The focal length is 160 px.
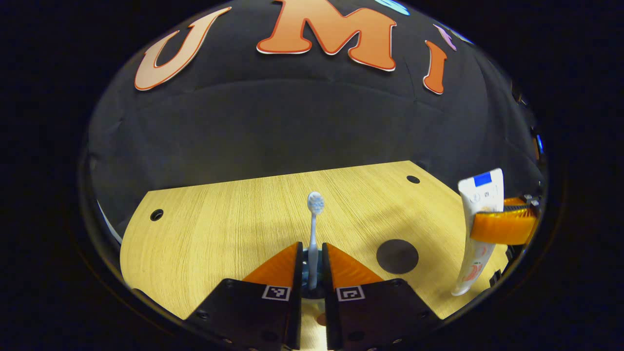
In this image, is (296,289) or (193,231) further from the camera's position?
(193,231)

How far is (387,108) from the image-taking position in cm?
41.1

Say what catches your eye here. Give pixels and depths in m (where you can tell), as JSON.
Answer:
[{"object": "white toothbrush", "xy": [312, 239]}, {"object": "dark round coaster", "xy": [397, 256], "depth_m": 0.252}]

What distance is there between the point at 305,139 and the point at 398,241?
38.5cm

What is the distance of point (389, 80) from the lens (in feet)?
1.112

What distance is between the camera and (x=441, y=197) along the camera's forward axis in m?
0.412

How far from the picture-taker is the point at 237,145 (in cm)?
37.9

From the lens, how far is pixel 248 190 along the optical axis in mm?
432

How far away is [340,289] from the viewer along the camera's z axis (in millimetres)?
66

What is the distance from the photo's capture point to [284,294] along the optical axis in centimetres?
6.1

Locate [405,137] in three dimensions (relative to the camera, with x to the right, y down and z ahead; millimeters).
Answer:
(371, -187, 516)

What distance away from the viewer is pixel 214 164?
0.393 meters

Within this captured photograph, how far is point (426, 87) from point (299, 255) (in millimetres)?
690

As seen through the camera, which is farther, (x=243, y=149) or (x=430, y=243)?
(x=243, y=149)

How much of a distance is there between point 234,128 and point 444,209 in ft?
2.234

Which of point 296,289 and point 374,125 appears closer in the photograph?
point 296,289

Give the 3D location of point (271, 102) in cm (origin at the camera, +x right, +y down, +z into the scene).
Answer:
(-9.9, -21.3, 33.2)

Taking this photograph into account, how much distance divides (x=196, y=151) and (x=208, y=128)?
0.087 meters
